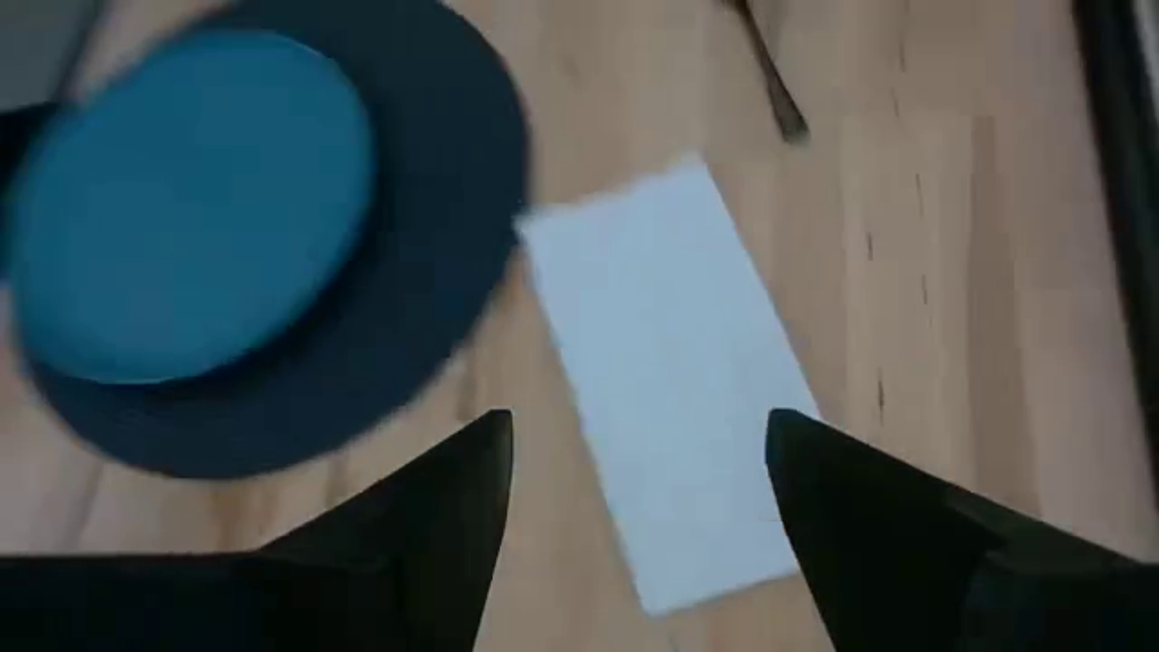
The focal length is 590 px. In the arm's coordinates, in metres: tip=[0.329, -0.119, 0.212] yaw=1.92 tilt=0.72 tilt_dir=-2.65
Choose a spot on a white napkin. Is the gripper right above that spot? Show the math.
White napkin: pixel (680, 381)
Where the gripper would land: (653, 504)
Error right in the image ≈ 0.018 m
Error up in the image ≈ 0.067 m
Image right, in the arm's axes = (cos(yaw), sin(yaw)) = (cos(1.92), sin(1.92)) = (-0.342, 0.940)
Image up, in the arm's axes = (-sin(yaw), cos(yaw)) = (-0.940, -0.342)
Move = error right × image right + error up × image up = 0.018 × (-0.342, 0.940) + 0.067 × (-0.940, -0.342) = (-0.069, -0.006) m
Target = tip + move = (0.329, -0.119) + (-0.069, -0.006) = (0.260, -0.125) m
Distance to move = √((-0.069)² + (-0.006)²) = 0.069 m
Lined up (within 0.02 m)? 0.069 ≥ 0.02, so no
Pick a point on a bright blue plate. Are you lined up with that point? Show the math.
Bright blue plate: pixel (191, 227)
Where the gripper would land: (653, 504)
Error right in the image ≈ -0.309 m
Error up in the image ≈ 0.184 m
Image right, in the arm's axes = (cos(yaw), sin(yaw)) = (cos(1.92), sin(1.92)) = (-0.342, 0.940)
Image up, in the arm's axes = (-sin(yaw), cos(yaw)) = (-0.940, -0.342)
Move = error right × image right + error up × image up = -0.309 × (-0.342, 0.940) + 0.184 × (-0.940, -0.342) = (-0.067, -0.353) m
Target = tip + move = (0.329, -0.119) + (-0.067, -0.353) = (0.262, -0.472) m
Distance to move = √((-0.067)² + (-0.353)²) = 0.359 m
Lined up (within 0.02 m)? 0.359 ≥ 0.02, so no
